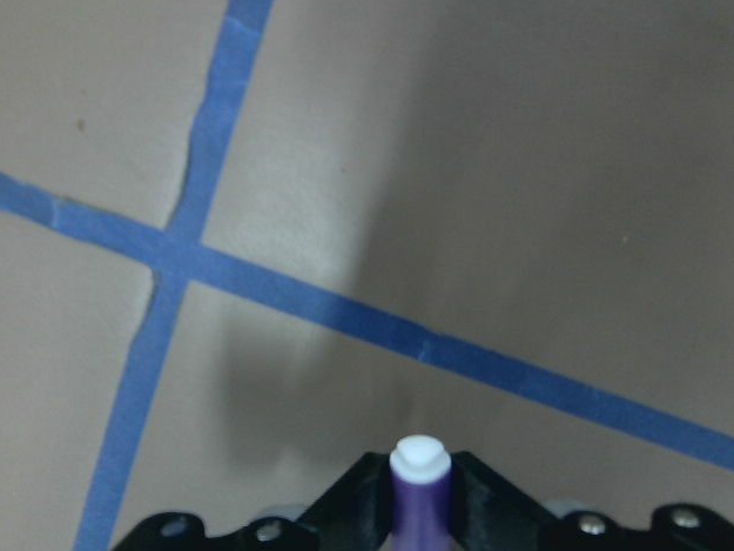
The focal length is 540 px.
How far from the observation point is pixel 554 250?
0.474 ft

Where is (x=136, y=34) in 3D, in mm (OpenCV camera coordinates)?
(-55, -58, 132)

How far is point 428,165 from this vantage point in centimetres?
14.0

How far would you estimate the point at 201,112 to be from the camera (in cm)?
13.6

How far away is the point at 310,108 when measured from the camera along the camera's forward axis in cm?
13.6

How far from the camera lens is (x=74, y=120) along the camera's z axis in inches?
5.36

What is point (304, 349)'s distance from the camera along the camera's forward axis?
0.15 m

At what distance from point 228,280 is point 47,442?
2.84 inches

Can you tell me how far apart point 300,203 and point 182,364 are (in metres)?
0.06

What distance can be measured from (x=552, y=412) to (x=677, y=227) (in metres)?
0.06

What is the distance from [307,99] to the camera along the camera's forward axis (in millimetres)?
135

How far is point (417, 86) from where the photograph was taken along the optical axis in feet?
0.44

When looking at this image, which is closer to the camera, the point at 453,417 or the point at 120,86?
the point at 120,86

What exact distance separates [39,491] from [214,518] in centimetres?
5.1

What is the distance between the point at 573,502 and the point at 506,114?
0.373 ft

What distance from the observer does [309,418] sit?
0.511ft

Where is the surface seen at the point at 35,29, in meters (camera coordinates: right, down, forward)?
(-0.080, -0.059, 0.131)

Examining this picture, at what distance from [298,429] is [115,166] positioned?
0.09m

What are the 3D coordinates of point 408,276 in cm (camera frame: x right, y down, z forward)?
(1.1, 0.0, 14.6)
